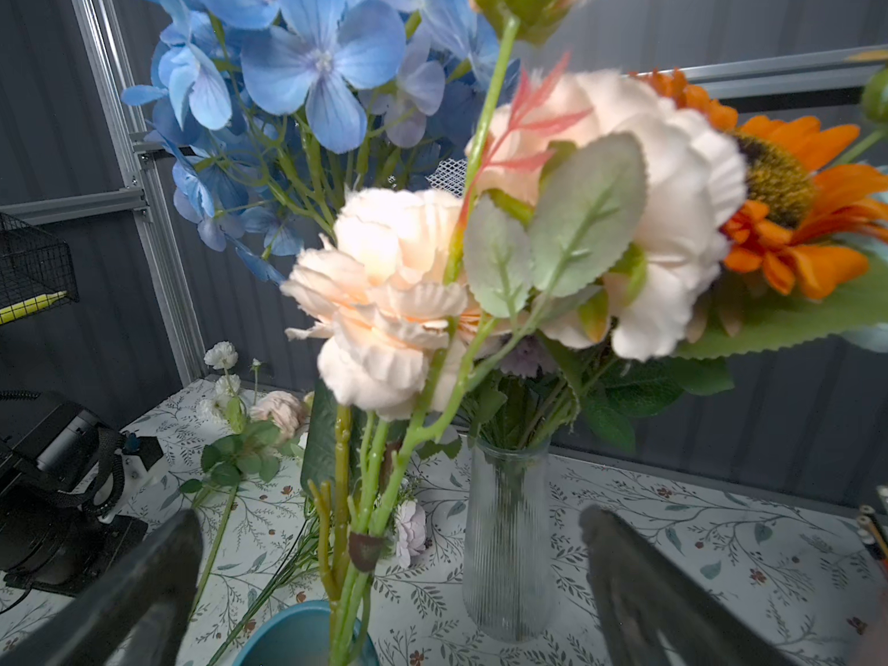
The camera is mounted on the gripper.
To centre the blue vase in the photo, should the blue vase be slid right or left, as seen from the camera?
Right

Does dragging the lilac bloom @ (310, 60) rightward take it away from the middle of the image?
No

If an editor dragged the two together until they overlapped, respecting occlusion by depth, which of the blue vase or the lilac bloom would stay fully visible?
The lilac bloom

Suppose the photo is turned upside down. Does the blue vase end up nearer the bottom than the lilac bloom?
No

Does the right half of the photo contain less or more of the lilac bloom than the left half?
Less

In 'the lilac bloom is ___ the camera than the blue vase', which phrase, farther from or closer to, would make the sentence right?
Closer to

